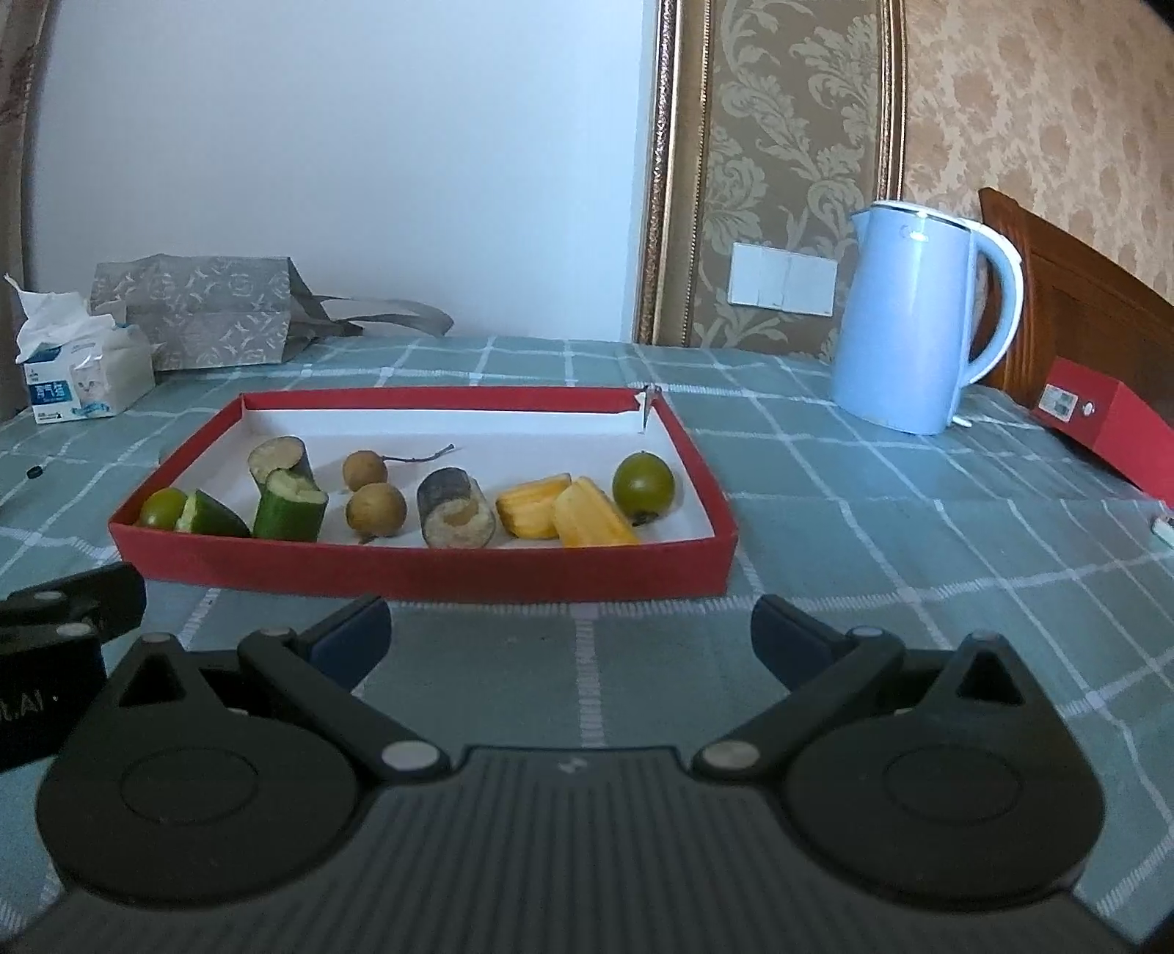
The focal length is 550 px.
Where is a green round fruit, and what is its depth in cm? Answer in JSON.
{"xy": [642, 485], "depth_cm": 29.2}
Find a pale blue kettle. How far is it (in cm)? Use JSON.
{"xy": [902, 365], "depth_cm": 47.3}
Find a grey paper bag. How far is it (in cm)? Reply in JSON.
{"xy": [210, 310], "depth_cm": 49.3}
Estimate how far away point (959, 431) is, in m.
0.504
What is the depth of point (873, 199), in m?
0.673
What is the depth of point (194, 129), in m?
0.630
